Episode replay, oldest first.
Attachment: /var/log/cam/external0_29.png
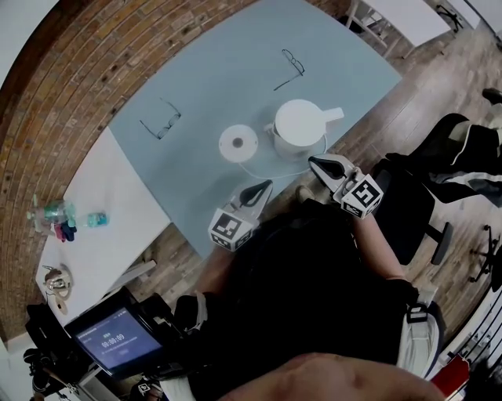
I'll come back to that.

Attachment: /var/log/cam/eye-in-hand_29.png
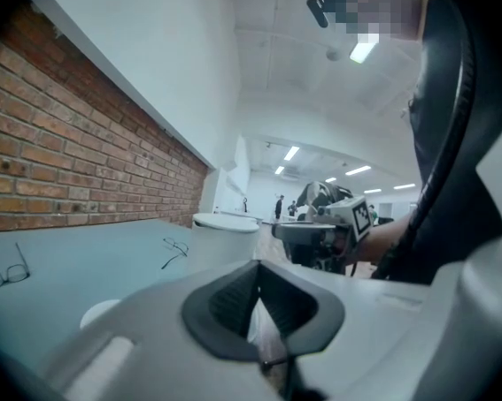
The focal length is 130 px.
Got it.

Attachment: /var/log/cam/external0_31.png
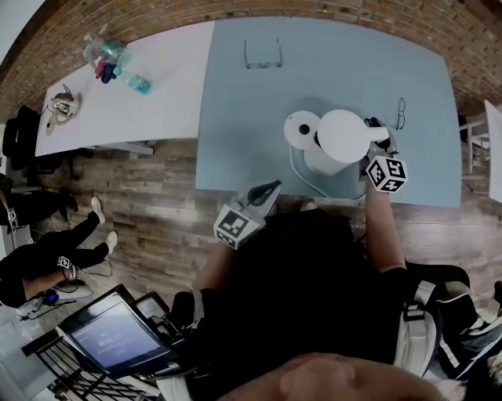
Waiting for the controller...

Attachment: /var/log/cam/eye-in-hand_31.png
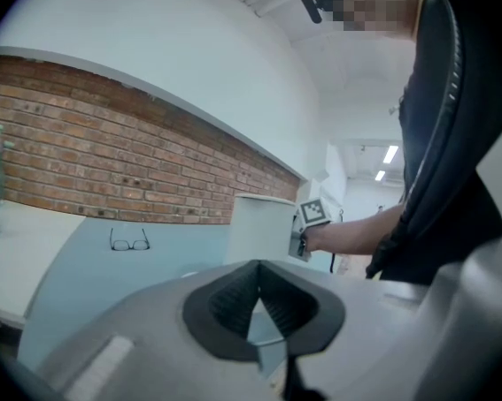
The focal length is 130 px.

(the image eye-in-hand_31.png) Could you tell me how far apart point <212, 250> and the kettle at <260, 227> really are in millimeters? Looks like 406 millimetres.
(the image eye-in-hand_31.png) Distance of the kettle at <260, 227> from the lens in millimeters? The camera is 229 millimetres from the kettle at <260, 227>.
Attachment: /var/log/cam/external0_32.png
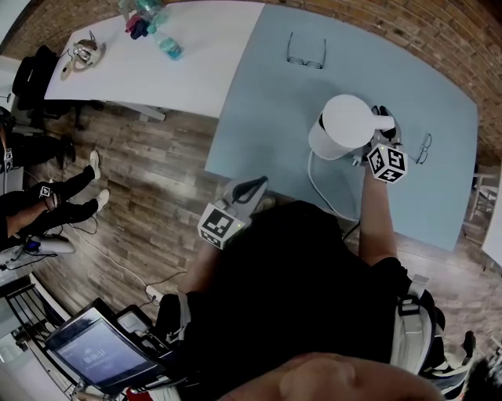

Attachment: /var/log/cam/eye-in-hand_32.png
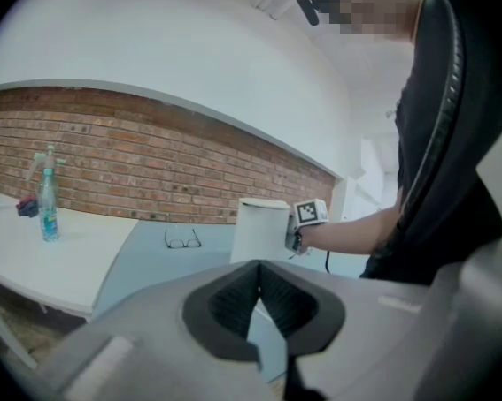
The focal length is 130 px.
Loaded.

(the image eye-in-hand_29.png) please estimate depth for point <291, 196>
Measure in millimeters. About 4749 millimetres.
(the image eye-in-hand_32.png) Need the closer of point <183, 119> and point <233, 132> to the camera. The nearer one is point <183, 119>.
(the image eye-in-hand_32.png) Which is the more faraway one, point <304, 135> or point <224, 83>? Point <304, 135> is further away.
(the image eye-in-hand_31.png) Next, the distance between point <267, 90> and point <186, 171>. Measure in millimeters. Just about 943 millimetres.
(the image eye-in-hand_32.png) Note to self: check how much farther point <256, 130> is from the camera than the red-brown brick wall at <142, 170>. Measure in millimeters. I'd say 220 millimetres.
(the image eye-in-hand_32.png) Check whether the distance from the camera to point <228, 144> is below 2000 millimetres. Yes
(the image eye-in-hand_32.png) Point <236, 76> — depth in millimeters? About 635 millimetres from the camera.
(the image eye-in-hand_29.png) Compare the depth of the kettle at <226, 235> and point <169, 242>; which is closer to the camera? I'd say the kettle at <226, 235>.
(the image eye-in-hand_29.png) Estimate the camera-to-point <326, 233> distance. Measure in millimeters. Estimated at 201 millimetres.
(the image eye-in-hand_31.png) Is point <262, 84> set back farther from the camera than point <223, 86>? Yes
